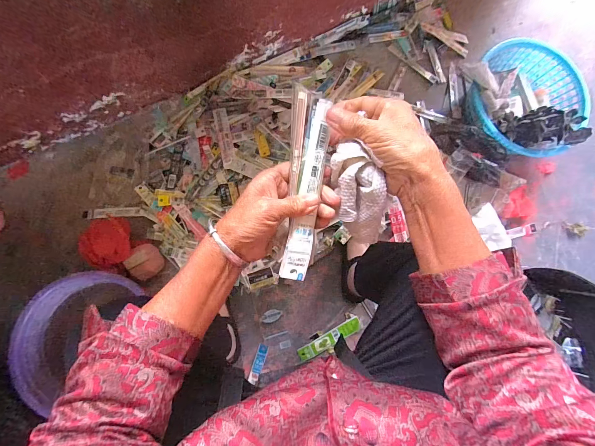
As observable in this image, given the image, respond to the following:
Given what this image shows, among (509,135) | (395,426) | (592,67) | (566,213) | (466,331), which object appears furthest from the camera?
(592,67)

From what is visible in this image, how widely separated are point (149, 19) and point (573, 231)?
1.20 metres

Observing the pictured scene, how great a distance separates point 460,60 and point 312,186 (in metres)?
0.91

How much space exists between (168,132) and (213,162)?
159 millimetres

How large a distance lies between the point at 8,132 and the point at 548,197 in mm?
1425

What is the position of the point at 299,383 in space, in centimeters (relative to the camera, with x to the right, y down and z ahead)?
(0.2, 17.0, 29.9)

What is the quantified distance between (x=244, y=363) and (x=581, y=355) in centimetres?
80.8

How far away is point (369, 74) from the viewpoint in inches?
33.07

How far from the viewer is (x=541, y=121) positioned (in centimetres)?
68.1

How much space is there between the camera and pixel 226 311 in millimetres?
667

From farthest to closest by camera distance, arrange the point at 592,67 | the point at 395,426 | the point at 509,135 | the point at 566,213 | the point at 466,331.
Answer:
the point at 592,67 → the point at 566,213 → the point at 509,135 → the point at 466,331 → the point at 395,426

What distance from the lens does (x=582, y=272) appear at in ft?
2.62

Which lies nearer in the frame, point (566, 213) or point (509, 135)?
point (509, 135)

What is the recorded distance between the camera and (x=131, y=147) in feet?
2.48

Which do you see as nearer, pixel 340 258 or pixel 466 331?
pixel 466 331

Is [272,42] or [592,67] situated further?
[592,67]

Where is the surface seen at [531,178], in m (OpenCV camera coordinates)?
(0.697, -0.131, 0.841)

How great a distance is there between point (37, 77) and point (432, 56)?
3.300 ft

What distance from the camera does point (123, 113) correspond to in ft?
2.44

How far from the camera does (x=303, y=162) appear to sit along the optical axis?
0.28m

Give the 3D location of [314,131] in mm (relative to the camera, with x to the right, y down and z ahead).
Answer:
(16, -89, 275)

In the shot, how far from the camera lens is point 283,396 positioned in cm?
26.2

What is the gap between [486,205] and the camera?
2.454 ft
